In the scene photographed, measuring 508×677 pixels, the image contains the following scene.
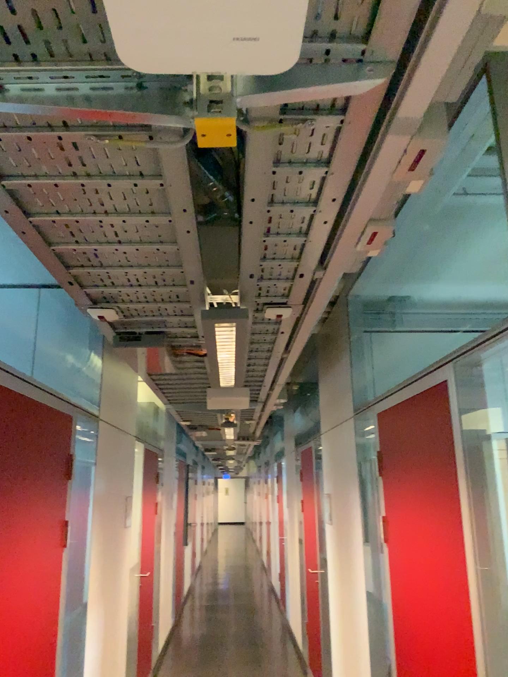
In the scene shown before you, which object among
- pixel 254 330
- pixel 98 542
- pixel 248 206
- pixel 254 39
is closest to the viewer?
pixel 254 39

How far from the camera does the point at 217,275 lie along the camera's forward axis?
11.8ft

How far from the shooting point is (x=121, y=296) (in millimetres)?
1711

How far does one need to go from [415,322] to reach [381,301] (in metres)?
0.56

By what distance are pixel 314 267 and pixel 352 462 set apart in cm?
228

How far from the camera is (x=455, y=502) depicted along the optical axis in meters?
1.83

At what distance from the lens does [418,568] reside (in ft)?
7.18

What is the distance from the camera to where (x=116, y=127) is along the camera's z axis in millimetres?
927

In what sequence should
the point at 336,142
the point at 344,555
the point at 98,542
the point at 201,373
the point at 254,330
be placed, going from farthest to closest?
the point at 344,555 → the point at 98,542 → the point at 201,373 → the point at 254,330 → the point at 336,142

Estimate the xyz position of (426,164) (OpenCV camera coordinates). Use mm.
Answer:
(312, -301, 1014)

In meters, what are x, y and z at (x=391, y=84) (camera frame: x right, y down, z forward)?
(0.21, -0.37, 0.85)

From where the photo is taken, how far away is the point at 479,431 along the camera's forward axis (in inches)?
68.1

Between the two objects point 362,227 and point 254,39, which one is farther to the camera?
point 362,227

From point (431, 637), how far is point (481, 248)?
2399 mm

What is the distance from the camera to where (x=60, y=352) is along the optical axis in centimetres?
340

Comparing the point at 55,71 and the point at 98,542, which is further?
the point at 98,542

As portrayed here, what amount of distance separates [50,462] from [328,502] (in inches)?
91.0

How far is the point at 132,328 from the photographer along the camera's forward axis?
2043 mm

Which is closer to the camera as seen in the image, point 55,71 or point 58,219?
point 55,71

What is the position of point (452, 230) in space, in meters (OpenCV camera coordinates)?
(1.28, -0.65, 3.62)

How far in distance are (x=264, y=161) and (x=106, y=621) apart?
10.5 feet

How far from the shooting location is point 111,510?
135 inches

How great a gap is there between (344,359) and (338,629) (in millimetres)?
1719
